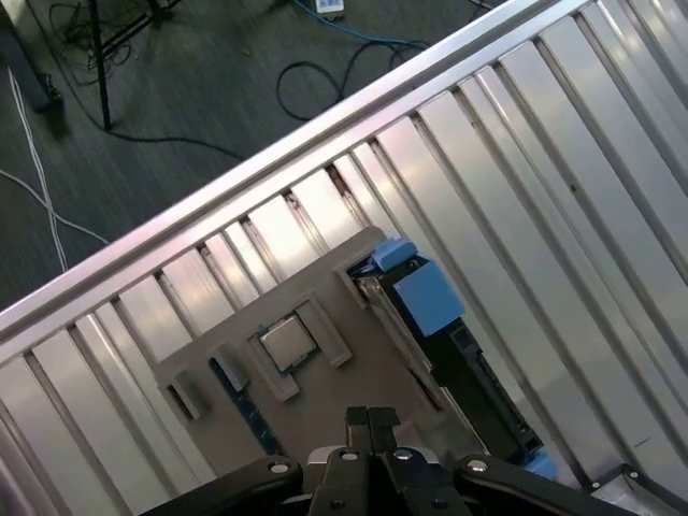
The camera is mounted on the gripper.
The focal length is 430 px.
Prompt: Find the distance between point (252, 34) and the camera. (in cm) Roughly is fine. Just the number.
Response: 119

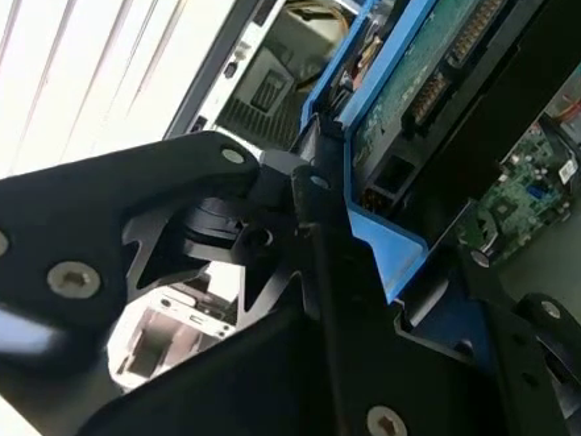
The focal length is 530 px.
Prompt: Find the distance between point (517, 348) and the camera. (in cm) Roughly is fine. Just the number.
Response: 9

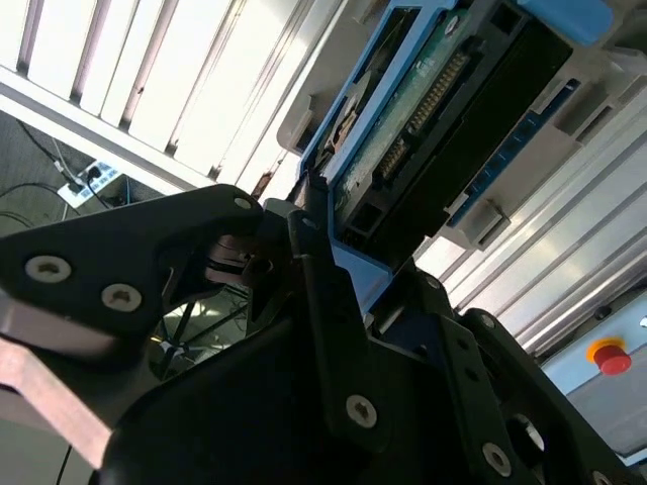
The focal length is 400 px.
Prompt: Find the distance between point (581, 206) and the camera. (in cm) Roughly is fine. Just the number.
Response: 36

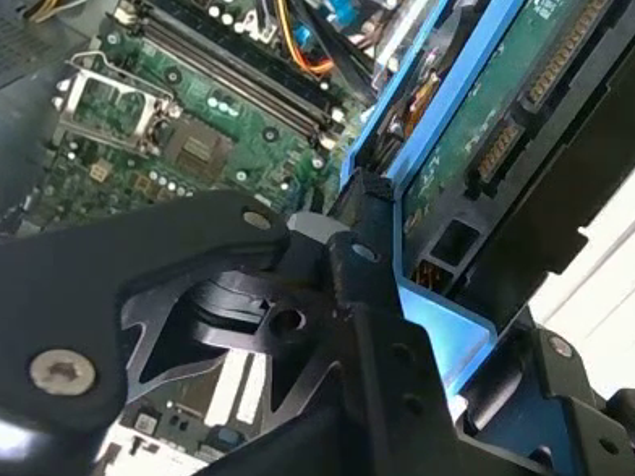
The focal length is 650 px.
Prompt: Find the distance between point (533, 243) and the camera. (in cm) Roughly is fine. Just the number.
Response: 12

